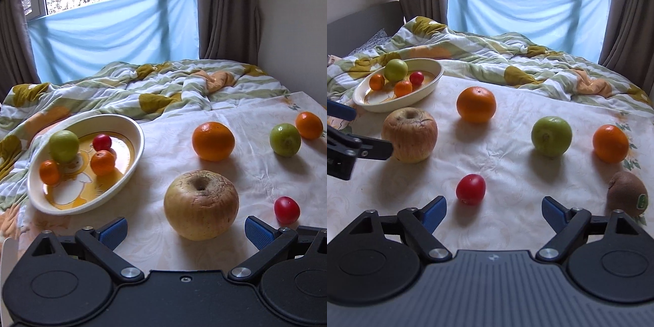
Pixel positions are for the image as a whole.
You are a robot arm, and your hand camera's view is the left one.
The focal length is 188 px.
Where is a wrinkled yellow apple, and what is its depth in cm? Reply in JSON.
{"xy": [200, 204], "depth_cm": 15.0}
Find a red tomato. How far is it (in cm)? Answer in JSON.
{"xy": [286, 210], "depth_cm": 18.4}
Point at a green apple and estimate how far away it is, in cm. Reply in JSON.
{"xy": [64, 145], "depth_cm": 23.4}
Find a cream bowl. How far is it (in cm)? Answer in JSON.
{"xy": [135, 140], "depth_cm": 26.5}
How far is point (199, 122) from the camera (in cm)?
31.8
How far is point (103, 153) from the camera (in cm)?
22.9
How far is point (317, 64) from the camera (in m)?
0.664
